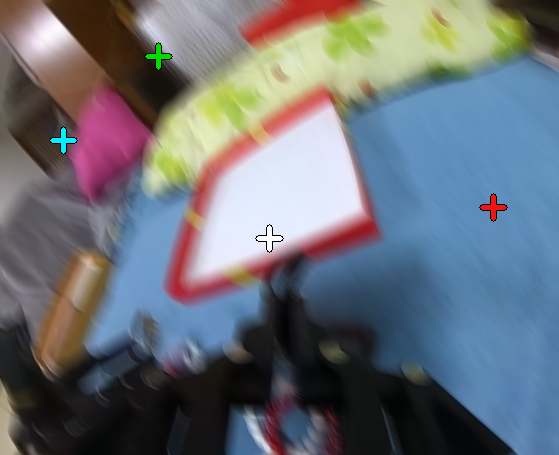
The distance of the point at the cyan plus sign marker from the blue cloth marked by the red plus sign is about 209.6 inches.
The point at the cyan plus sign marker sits 132.1 inches from the camera.
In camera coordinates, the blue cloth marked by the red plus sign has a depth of 6.4 inches.
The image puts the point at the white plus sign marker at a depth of 11.6 inches.
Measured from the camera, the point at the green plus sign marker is 35.0 inches away.
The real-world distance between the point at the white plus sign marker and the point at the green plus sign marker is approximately 42.8 inches.
